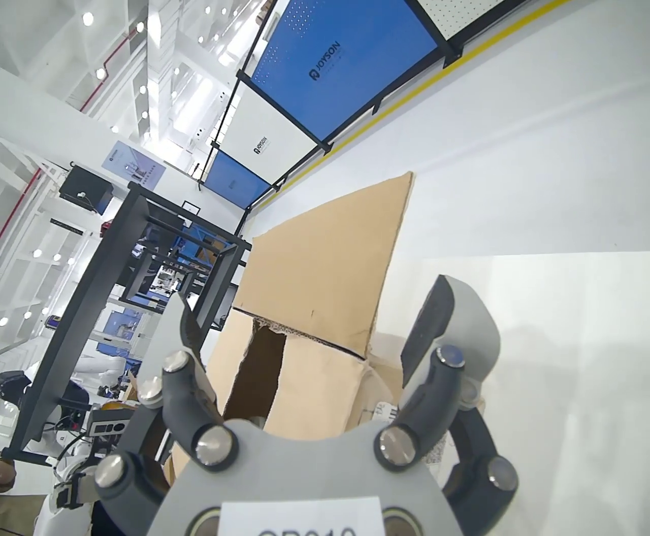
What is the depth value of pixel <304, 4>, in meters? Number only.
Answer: 1.579
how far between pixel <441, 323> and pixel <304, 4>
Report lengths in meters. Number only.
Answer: 2.408
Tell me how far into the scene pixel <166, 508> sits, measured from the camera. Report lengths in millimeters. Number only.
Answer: 47
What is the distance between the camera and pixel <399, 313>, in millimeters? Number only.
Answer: 321
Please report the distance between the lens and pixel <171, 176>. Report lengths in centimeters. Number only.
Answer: 293.3
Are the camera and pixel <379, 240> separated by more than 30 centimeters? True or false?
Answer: false
